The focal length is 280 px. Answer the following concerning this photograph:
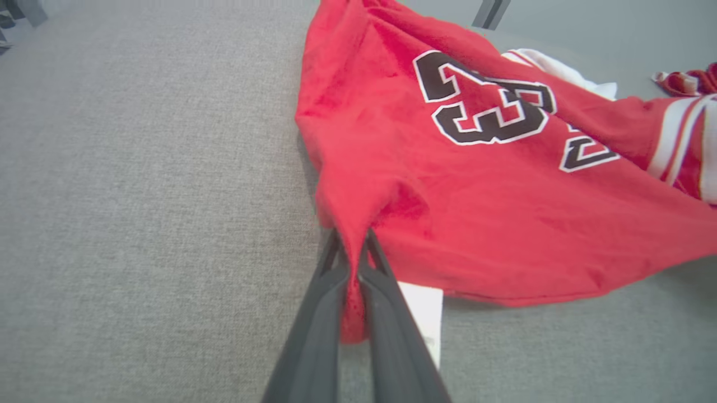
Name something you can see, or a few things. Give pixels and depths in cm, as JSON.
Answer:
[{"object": "red jersey", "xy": [476, 212], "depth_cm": 16.8}]

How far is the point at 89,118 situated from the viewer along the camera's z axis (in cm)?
18.1

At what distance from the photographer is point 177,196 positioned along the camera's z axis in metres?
0.16

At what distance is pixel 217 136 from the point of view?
7.18 inches

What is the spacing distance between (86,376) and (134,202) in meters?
0.08

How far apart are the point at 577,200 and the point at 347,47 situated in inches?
7.50

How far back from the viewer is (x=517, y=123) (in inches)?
7.81

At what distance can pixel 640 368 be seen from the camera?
0.492 ft

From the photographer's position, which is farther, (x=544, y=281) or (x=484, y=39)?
(x=484, y=39)

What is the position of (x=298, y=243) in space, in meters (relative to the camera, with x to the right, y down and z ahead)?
(-0.032, 0.026, 0.152)

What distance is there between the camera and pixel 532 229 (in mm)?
168

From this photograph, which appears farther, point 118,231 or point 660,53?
point 660,53

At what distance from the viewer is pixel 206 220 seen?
0.15m

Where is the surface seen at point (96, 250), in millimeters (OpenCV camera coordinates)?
(-134, 27, 137)

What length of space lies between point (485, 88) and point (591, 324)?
16.9 centimetres

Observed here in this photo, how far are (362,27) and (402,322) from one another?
8.76 inches

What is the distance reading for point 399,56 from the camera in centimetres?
22.5

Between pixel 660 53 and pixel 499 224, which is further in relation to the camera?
pixel 660 53
